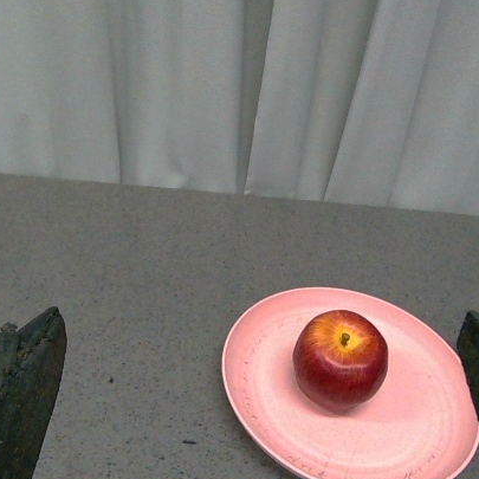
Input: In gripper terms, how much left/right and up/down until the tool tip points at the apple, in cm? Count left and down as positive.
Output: (-9.1, 20.5)
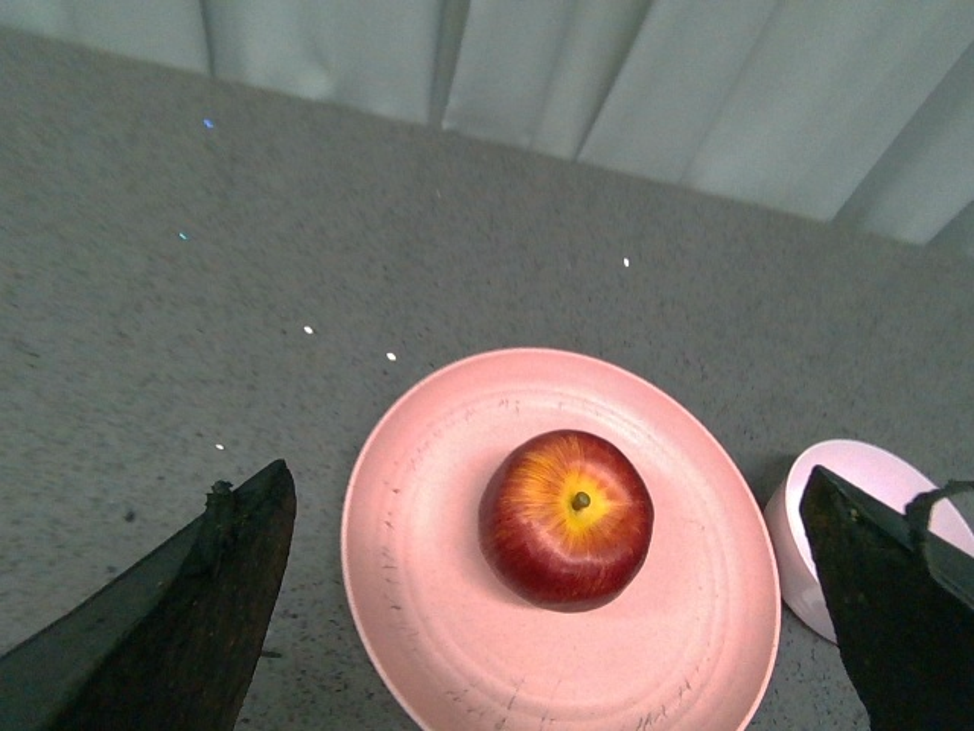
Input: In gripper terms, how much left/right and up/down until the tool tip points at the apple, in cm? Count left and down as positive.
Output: (-2.4, 11.0)
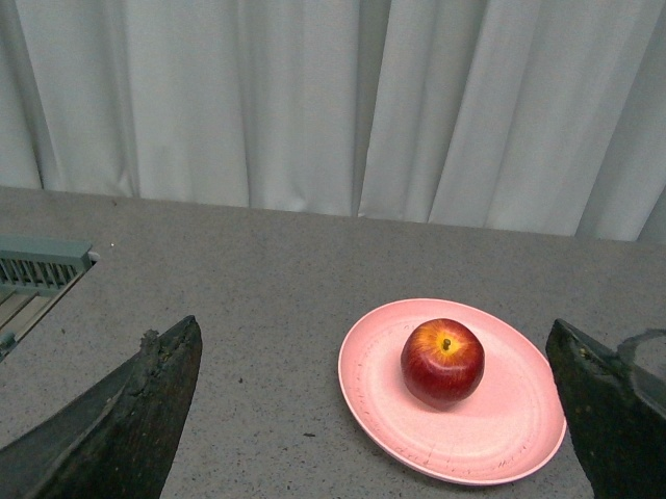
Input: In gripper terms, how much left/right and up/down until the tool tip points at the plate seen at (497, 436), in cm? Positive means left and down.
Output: (-14.6, 27.5)
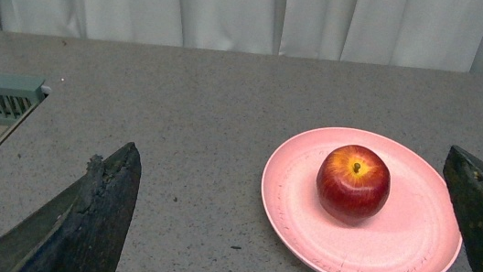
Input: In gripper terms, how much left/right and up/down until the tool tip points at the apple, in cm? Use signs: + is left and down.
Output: (-9.2, 20.2)
